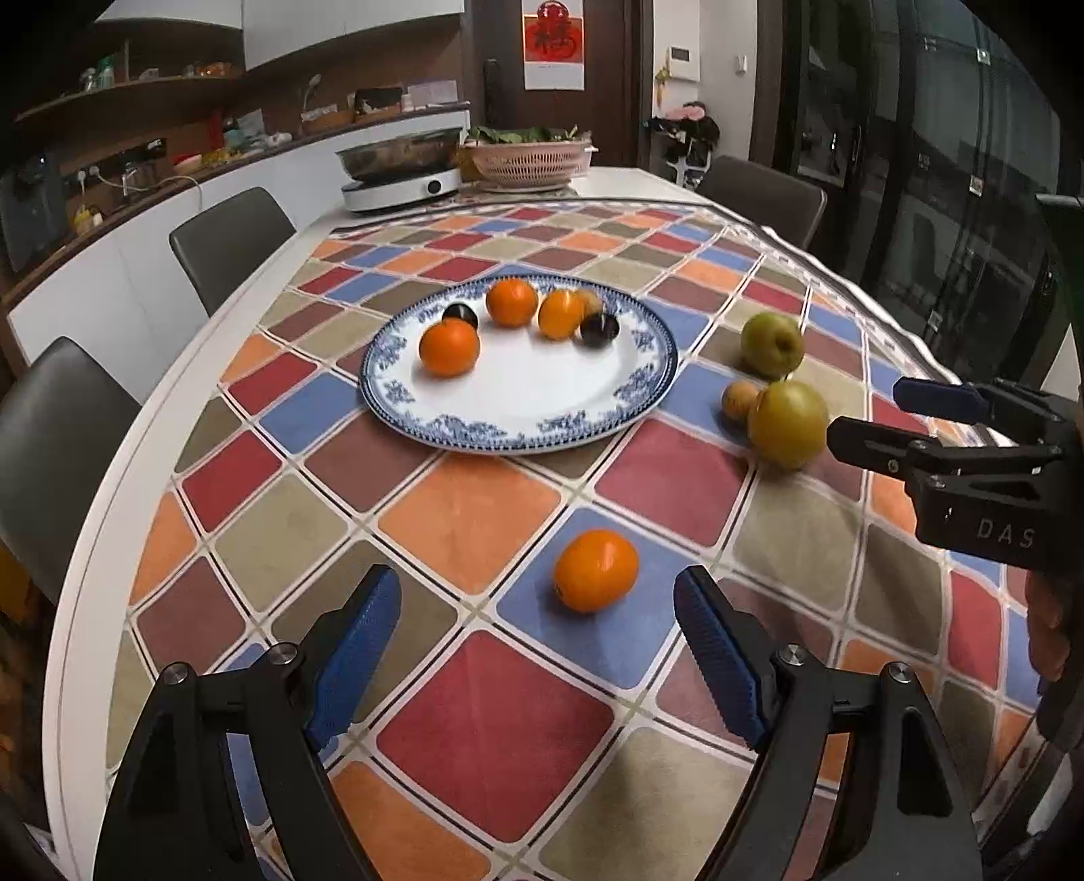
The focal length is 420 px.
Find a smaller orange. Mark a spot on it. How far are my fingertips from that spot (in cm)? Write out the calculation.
Where the fingertips would meet: at (536, 569), depth ~ 13.1 cm
Smaller orange: at (513, 298), depth ~ 29.2 cm
Ahead = object depth - fingertip depth = 29.2 - 13.1 = 16.1 cm
Right of the fingertips ~ -1.7 cm
Down from the fingertips ~ -15.5 cm
Total distance = sqrt(ahead**2 + right**2 + down**2) = sqrt(16.1**2 + (-1.7)**2 + (-15.5)**2) = 22.4 cm
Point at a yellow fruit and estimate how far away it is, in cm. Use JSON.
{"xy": [788, 417], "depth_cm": 18.5}
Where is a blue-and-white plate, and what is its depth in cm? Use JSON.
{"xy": [532, 393], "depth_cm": 25.5}
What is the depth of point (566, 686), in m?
0.143
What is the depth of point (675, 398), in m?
0.255
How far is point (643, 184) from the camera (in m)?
0.801
